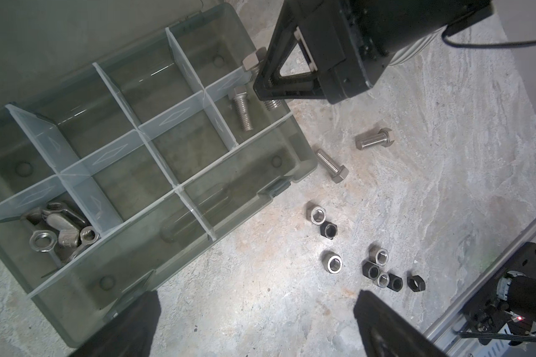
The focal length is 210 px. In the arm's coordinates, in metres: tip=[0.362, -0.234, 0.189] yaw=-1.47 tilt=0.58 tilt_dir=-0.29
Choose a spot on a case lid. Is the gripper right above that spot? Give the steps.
Case lid: pixel (43, 28)
Going straight down, the gripper lands at: (222, 232)
Offset right in the image ≈ -0.191 m
Offset up in the image ≈ 0.212 m
Image right, in the arm's axes = (cos(yaw), sin(yaw)) = (cos(-1.47), sin(-1.47)) = (0.101, -0.995)
Image up, in the arm's axes = (-sin(yaw), cos(yaw)) = (0.995, 0.101)
Move = offset right · image right + offset up · image up = -0.191 · (0.101, -0.995) + 0.212 · (0.995, 0.101) = (0.192, 0.211) m
Target = tip + move = (0.362, -0.234) + (0.192, 0.211) = (0.554, -0.023) m
Distance to move = √(0.192² + 0.211²) = 0.285 m
Lined up (within 0.02 m)? 0.285 ≥ 0.02, so no
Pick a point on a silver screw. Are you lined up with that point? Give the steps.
Silver screw: pixel (237, 95)
Going straight down, the gripper lands at: (222, 232)
Offset right in the image ≈ 0.015 m
Offset up in the image ≈ 0.157 m
Image right, in the arm's axes = (cos(yaw), sin(yaw)) = (cos(-1.47), sin(-1.47)) = (0.101, -0.995)
Image up, in the arm's axes = (-sin(yaw), cos(yaw)) = (0.995, 0.101)
Move = offset right · image right + offset up · image up = 0.015 · (0.101, -0.995) + 0.157 · (0.995, 0.101) = (0.158, 0.001) m
Target = tip + move = (0.362, -0.234) + (0.158, 0.001) = (0.520, -0.233) m
Distance to move = √(0.158² + 0.001²) = 0.158 m
Lined up (within 0.02 m)? 0.158 ≥ 0.02, so no
